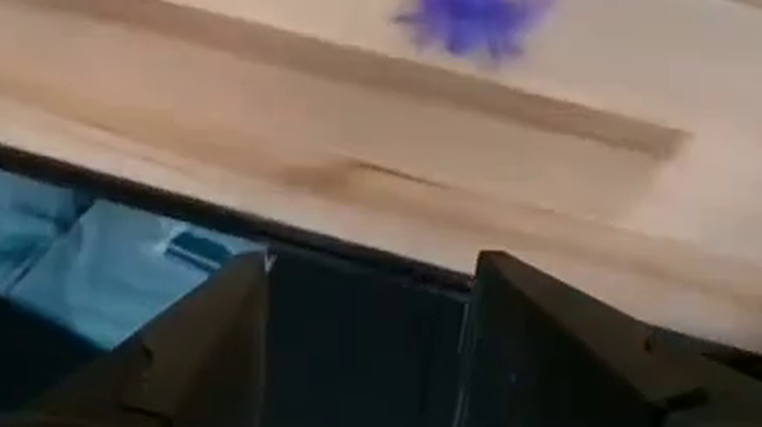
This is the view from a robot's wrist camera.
the small purple Halloween decoration at column 477, row 1 forward distance from tips along the approach axis: 0.030 m.
the small purple Halloween decoration at column 477, row 1 side relative to gripper (left/right): Right.
